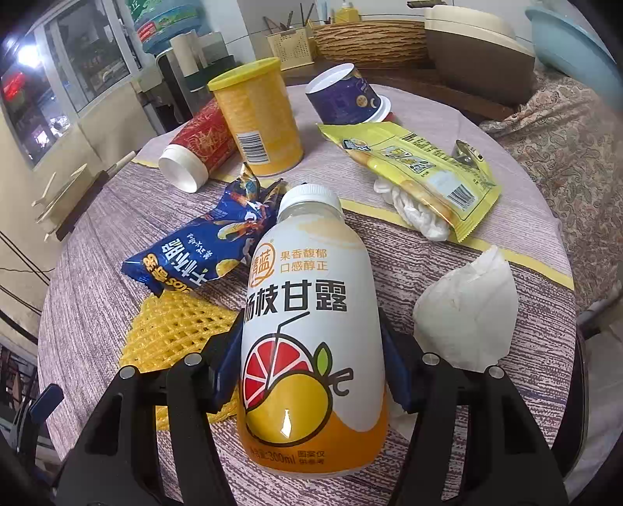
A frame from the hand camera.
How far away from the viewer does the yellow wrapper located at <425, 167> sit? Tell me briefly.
Roughly 13.6 centimetres from the viewpoint.

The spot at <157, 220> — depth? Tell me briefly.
Roughly 23.7 centimetres.

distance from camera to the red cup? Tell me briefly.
Maybe 21.3 centimetres.

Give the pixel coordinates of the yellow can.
<261, 121>

